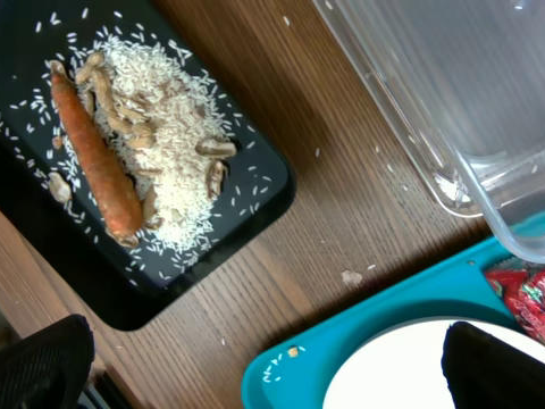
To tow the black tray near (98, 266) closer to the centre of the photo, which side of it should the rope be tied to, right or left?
right

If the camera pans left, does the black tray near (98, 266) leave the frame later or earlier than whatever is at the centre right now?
later

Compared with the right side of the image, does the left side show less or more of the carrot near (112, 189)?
more

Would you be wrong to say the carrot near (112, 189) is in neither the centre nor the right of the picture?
no

